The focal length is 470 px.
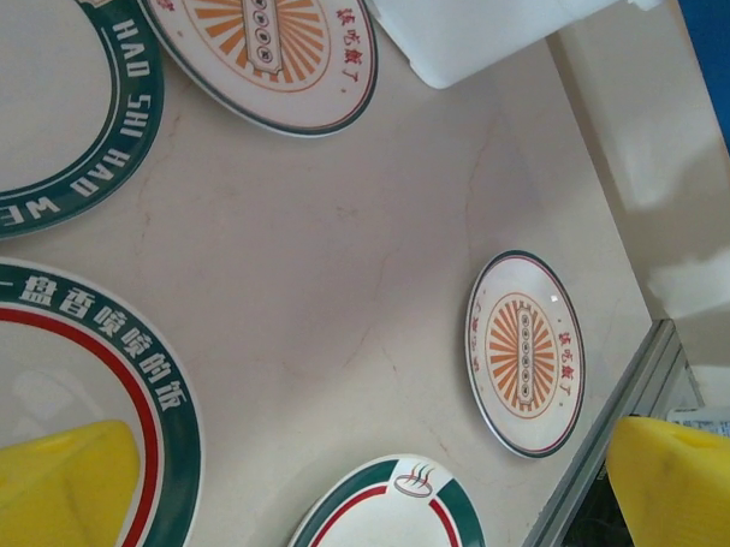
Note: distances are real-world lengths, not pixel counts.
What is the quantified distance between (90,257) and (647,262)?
0.715 m

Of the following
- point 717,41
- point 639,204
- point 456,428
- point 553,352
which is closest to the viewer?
point 456,428

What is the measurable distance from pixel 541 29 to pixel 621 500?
1.116 feet

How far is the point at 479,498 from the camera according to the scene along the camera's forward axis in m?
0.368

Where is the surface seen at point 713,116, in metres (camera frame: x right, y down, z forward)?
(0.427, -0.193, 0.572)

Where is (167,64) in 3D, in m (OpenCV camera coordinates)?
(-0.113, -0.120, 0.268)

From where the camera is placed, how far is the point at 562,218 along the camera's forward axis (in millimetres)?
532

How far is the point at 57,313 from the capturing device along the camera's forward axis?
0.669 ft

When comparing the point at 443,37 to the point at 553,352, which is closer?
the point at 443,37

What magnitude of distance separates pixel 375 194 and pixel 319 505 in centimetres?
21.2

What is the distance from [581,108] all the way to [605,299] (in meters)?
0.270

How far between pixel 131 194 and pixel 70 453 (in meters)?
0.196

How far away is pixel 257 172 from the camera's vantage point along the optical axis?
11.54 inches

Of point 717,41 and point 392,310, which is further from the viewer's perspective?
point 717,41

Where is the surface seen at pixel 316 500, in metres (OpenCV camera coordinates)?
(-0.029, 0.135, 0.280)

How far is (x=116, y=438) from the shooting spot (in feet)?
0.289

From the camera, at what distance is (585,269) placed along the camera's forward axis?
0.544 metres

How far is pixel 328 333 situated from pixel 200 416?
0.330 ft

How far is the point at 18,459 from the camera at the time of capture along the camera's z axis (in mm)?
75

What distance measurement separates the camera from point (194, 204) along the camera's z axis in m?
0.264

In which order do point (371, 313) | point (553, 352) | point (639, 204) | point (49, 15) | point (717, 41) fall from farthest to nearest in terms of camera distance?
point (639, 204) → point (717, 41) → point (553, 352) → point (371, 313) → point (49, 15)

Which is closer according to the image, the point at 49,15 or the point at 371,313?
the point at 49,15

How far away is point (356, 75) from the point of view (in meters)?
0.356
